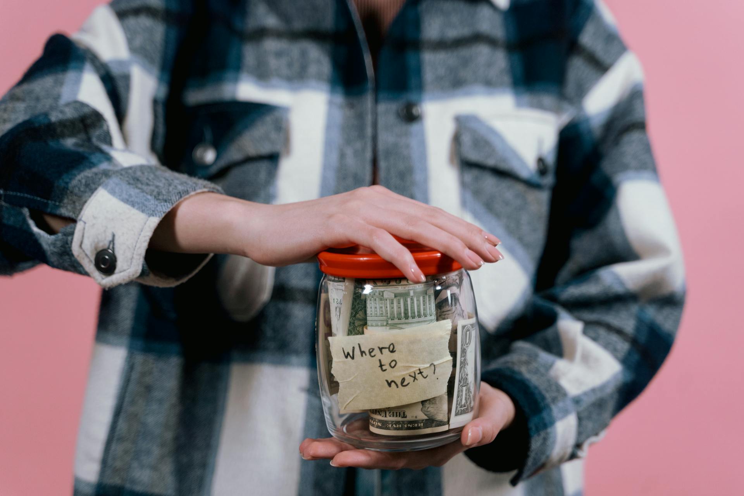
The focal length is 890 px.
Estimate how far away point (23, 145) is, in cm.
71.3
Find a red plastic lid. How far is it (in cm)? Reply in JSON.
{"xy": [379, 266], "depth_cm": 58.4}
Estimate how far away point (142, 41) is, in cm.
86.8
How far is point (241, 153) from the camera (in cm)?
87.5
